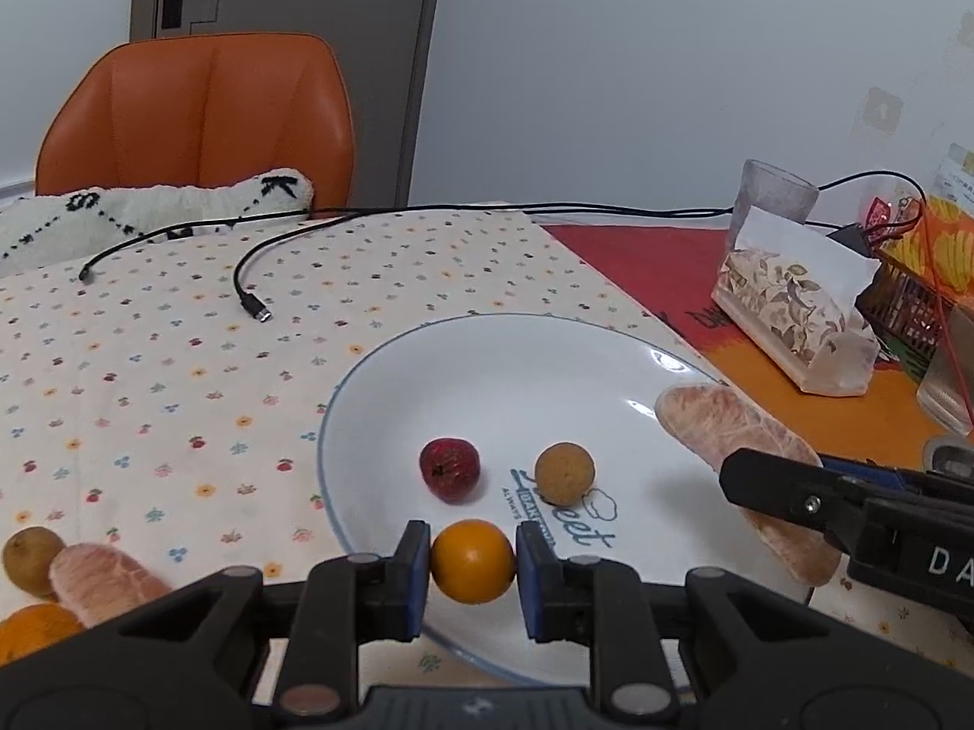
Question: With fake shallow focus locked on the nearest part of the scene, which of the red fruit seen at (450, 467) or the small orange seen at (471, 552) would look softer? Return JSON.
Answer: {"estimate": "the red fruit"}

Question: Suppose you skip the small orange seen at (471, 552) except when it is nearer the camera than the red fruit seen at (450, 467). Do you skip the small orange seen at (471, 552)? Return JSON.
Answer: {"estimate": "no"}

